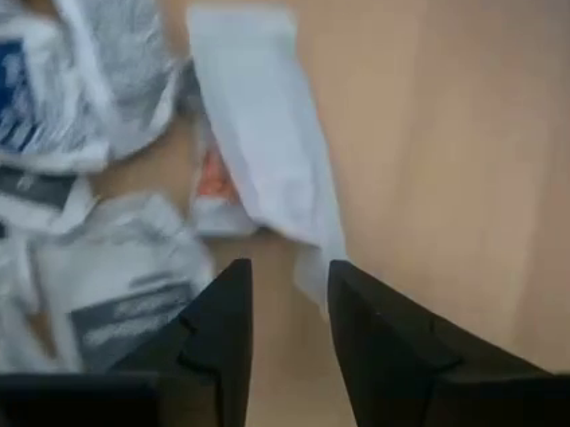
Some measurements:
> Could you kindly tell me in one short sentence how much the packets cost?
I'm sorry, but the price can't be told from this photo.
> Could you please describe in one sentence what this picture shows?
A blurry view past two dark gripper fingers shows several whitish packets, some with printed labels, lying on a light brown surface.
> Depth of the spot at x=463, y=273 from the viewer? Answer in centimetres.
14.3 centimeters
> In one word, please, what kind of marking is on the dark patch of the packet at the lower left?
Text
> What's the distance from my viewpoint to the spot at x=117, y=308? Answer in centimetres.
11.9 centimeters
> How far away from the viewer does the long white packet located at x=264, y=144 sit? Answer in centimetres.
12.1 centimeters
